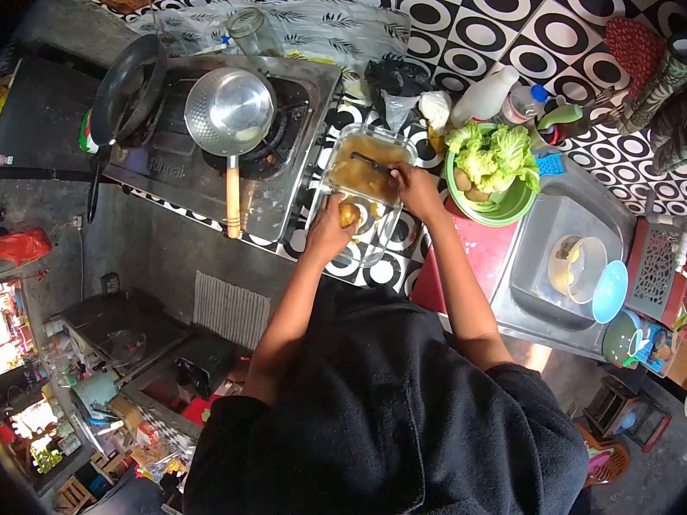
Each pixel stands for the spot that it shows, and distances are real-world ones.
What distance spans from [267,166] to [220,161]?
0.110 meters

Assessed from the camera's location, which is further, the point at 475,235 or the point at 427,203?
the point at 475,235

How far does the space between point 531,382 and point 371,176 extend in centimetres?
49.0

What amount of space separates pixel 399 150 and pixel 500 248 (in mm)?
330

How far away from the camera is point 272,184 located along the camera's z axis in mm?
477

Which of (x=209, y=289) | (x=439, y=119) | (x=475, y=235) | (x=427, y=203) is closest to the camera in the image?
(x=427, y=203)

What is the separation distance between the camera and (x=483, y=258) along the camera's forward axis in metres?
0.555

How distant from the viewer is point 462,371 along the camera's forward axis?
262mm

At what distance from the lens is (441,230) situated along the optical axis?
42.7 cm

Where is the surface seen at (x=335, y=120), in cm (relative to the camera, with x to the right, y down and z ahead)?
(-2.2, -30.5, 53.3)

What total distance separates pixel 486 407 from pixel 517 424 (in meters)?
0.039

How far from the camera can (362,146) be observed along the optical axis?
54.2 centimetres

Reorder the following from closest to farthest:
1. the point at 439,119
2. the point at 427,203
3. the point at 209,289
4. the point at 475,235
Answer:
the point at 427,203
the point at 439,119
the point at 475,235
the point at 209,289

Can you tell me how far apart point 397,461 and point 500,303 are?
0.548 metres

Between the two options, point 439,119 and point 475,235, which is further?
point 475,235

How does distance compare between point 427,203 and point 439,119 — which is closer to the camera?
point 427,203

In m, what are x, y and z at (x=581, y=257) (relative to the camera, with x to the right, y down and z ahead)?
(0.646, 0.006, 0.501)

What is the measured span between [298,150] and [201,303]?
4.823 feet

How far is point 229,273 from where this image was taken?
149.7 cm

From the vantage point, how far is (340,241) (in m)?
0.481

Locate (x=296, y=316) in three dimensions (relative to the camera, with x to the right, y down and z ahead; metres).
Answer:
(-0.078, 0.098, 0.426)

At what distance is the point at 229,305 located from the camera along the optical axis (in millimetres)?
1535

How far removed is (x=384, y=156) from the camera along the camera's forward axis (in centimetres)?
54.8
